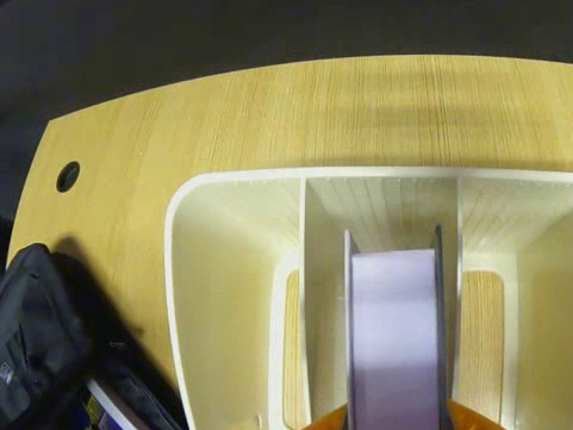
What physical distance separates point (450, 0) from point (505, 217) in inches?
9.45

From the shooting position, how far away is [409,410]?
0.11 metres

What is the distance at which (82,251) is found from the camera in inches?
18.30

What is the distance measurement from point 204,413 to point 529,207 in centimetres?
26.3

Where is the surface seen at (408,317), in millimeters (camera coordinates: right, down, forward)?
(40, 40, 120)

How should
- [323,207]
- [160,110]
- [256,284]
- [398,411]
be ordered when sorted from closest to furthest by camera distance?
1. [398,411]
2. [323,207]
3. [256,284]
4. [160,110]

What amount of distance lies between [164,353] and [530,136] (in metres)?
0.46

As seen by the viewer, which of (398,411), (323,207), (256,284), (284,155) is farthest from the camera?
(284,155)

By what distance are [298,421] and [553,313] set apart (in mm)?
253

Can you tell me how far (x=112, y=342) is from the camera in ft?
1.22

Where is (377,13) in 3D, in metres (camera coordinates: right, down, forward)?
(0.073, -0.227, 0.320)

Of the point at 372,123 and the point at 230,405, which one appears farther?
the point at 372,123

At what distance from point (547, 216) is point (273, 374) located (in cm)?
28.2

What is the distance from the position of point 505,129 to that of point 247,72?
0.32 metres

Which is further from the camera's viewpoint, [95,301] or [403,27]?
[95,301]

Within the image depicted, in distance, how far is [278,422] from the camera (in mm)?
318

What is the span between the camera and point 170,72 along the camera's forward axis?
0.46 metres

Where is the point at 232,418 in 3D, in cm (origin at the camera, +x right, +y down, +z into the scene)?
(-5.3, 18.1, 26.7)

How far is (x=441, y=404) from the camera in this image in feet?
0.35

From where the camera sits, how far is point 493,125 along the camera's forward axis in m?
0.34

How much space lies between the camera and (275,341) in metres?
0.34

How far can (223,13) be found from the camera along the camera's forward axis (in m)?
0.33

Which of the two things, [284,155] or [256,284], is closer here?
[256,284]
